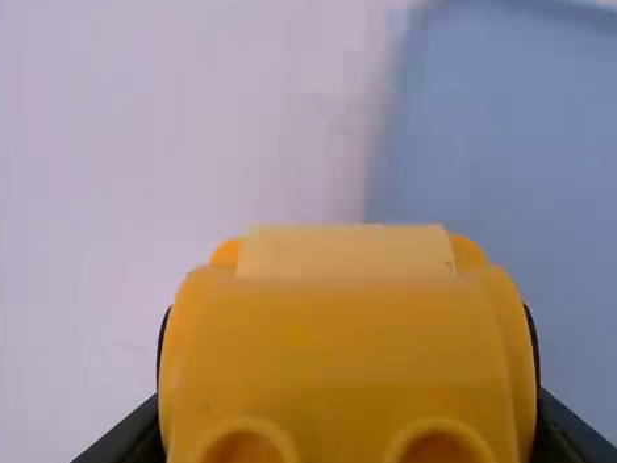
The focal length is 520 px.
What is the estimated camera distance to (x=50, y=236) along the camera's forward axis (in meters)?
0.191

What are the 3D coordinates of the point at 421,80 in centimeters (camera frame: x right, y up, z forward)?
(4.4, 5.8, 19.6)

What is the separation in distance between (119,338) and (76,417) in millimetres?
29

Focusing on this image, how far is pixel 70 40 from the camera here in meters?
0.203

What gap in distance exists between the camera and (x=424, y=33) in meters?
0.200

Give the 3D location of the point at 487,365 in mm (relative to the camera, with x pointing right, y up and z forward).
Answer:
(23, -17, 65)

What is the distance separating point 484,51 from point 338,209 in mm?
86

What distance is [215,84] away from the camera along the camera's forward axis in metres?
0.200

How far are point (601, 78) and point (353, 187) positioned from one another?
0.109m

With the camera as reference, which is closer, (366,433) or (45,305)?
(366,433)

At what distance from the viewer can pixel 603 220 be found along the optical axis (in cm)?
18.6

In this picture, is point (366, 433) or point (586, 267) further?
point (586, 267)

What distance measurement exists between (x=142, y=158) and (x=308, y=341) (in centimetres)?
14.8

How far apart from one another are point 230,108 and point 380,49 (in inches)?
2.50

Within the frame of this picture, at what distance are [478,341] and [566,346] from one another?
13.5 cm

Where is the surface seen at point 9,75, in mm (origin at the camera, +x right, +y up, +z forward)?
(-112, 59, 201)

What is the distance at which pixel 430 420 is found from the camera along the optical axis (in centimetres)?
6.0

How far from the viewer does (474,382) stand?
0.209ft

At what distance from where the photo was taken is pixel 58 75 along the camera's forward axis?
0.659 ft

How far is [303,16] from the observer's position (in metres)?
0.204
